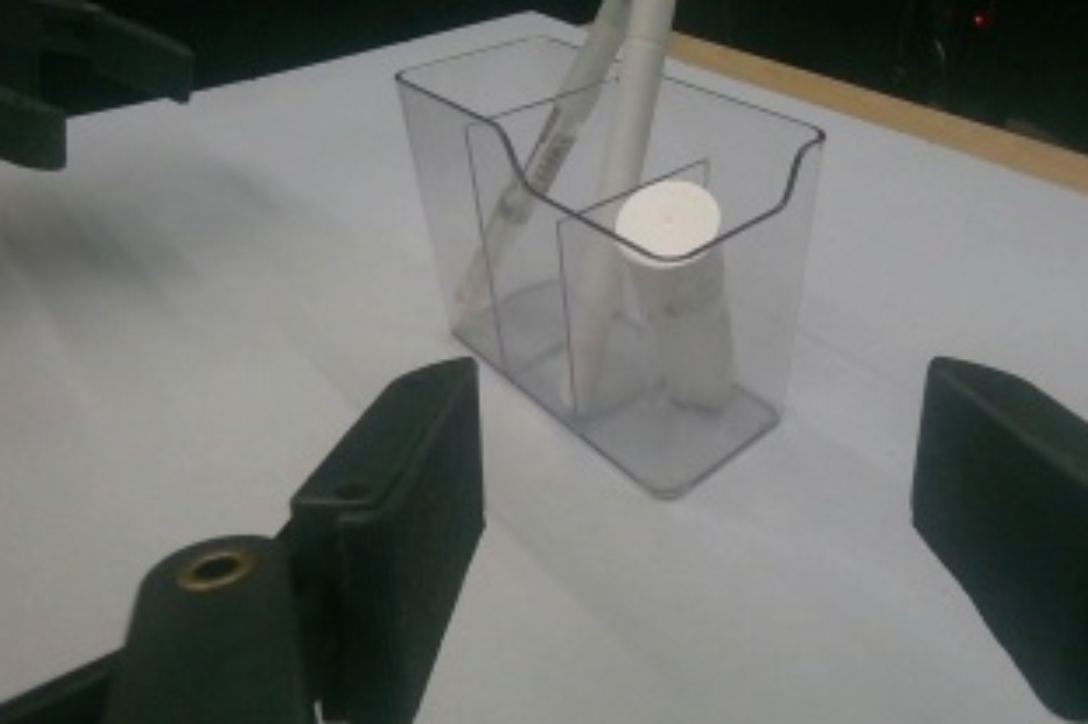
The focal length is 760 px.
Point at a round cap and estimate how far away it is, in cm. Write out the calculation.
Position in the image: (666, 222)
Edges: (617, 218), (718, 218)
Apparent size = 718 − 617 = 101 px
Real size ≈ 2.7 cm
Distance from the camera = focal length × real size / apparent size = 760 × 2.7 / 101 = 20.3 cm
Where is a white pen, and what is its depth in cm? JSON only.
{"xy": [627, 138], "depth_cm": 23.9}
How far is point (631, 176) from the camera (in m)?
0.243
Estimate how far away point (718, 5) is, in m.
1.427
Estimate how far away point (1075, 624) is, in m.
0.067
